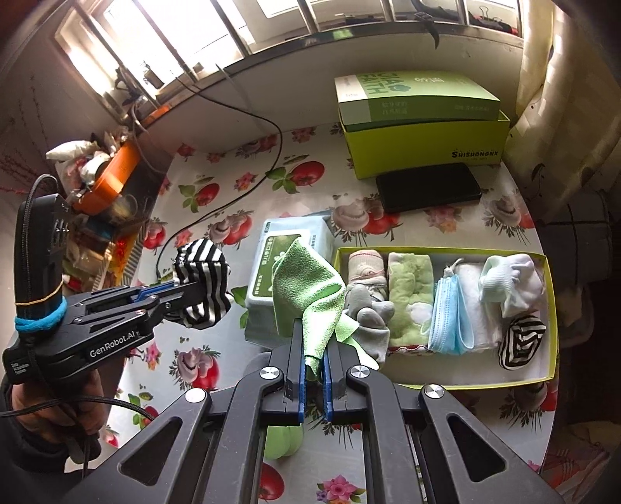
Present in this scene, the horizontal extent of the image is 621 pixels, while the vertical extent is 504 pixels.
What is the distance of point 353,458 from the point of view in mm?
205

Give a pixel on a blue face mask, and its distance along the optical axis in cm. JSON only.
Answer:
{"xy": [450, 318], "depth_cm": 20.5}

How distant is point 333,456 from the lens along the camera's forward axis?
0.213 metres

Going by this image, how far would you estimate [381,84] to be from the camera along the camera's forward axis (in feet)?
0.870

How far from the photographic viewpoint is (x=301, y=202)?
0.394 meters

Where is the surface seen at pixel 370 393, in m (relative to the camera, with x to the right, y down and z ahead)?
(0.019, 0.040, 0.065)

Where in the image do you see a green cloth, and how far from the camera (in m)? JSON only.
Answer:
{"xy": [311, 287], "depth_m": 0.114}

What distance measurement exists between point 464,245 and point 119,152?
79.1cm

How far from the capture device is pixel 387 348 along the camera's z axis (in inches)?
8.43

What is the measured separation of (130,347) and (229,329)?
0.761 feet

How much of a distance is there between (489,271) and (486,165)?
0.248m

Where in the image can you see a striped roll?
(522, 341)

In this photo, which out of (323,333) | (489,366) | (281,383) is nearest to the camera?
(281,383)

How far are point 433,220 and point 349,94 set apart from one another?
0.213m

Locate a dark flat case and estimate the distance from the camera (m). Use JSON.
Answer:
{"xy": [427, 186], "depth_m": 0.318}

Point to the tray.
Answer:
(550, 311)

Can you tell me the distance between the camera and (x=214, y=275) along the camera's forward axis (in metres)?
0.183

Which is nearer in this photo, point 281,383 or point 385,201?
point 281,383

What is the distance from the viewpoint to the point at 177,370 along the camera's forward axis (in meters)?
0.334

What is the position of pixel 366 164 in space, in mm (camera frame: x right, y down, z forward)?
(90, -156, 346)

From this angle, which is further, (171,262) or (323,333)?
(171,262)

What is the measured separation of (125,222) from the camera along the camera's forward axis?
58.4cm

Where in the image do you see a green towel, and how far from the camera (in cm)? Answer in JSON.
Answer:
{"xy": [411, 306], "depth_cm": 22.8}
